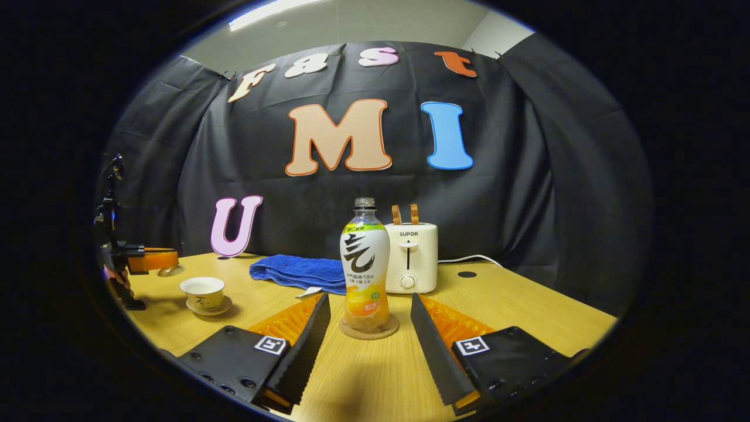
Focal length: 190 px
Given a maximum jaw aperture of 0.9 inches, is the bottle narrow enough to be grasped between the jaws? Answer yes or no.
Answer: no
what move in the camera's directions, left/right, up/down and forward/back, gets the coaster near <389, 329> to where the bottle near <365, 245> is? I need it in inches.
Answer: left 1.3 inches, up 6.4 inches, back 1.3 inches
